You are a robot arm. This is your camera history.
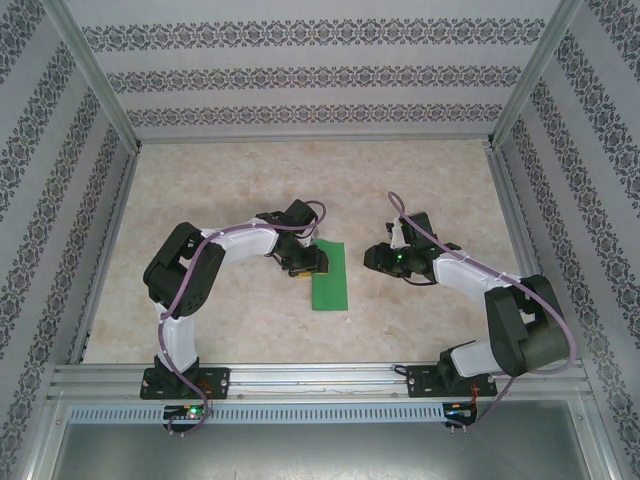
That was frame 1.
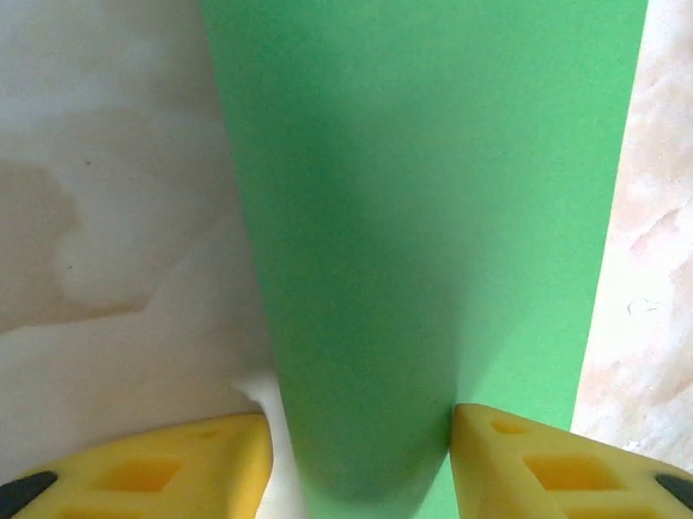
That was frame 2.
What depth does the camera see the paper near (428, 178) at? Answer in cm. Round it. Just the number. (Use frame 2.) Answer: 7
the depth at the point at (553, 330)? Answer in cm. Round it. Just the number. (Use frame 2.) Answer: 11
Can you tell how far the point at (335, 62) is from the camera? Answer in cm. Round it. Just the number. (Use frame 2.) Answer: 6
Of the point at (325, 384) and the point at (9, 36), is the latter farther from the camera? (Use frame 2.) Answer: no
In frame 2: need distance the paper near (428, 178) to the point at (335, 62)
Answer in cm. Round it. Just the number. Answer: 2
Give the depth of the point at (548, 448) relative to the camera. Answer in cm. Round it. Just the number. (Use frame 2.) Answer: 7
